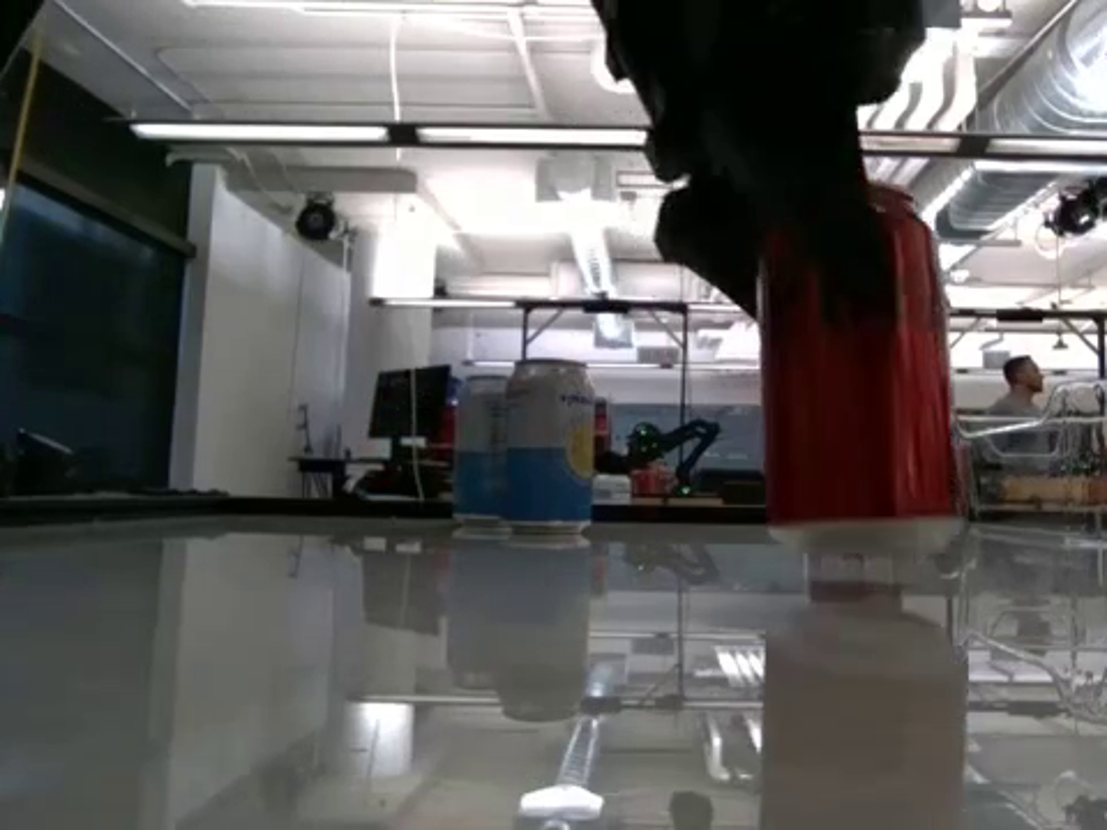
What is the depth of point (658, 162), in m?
0.30
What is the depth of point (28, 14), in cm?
37.6
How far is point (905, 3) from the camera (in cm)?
27.2
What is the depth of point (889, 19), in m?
0.27
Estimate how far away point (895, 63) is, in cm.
29.7
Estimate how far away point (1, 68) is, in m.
0.38
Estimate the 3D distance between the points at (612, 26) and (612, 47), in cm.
1.2
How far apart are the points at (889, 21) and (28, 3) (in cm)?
41.4
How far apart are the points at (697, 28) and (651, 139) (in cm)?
9.7
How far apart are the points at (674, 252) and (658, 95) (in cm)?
8.6
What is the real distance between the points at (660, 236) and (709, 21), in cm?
15.2
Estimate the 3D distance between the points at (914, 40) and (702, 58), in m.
0.12
